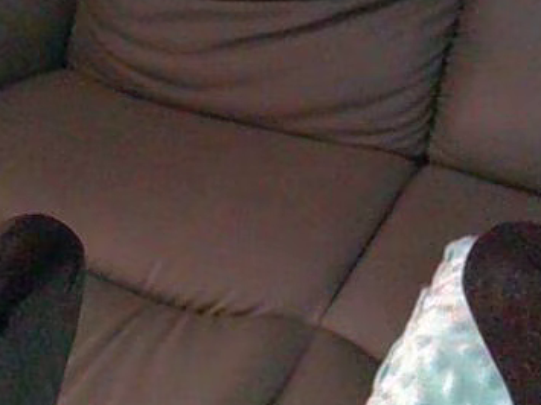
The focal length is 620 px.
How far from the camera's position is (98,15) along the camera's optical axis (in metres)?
0.808

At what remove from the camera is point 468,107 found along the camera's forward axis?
67.3 cm

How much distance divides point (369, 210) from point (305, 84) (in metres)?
0.176

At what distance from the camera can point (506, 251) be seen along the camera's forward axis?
92mm

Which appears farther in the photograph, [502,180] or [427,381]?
[502,180]

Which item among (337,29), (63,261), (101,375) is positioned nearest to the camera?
(63,261)

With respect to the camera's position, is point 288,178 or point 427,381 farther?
point 288,178

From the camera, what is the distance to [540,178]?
63.9 cm

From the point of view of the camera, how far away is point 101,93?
2.644 feet

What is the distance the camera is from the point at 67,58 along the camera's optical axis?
0.874 metres

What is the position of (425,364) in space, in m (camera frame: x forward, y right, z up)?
(0.346, 0.086, -0.090)

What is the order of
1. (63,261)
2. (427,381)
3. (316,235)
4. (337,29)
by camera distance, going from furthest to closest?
(337,29) > (316,235) > (427,381) > (63,261)

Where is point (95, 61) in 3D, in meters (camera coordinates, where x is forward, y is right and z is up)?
(0.827, -0.236, 0.190)

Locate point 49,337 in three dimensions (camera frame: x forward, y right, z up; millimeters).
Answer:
(85, -31, -19)

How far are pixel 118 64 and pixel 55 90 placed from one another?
0.090 m

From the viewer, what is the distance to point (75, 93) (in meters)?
0.803

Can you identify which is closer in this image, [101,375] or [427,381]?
[427,381]

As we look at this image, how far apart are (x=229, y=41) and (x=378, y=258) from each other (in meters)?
0.321

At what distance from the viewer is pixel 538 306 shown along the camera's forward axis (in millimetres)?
83

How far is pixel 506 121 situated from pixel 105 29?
50.3cm

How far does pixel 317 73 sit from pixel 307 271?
0.257 metres

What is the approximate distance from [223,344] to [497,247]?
15.65 inches

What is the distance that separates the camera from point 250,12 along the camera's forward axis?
71.1cm
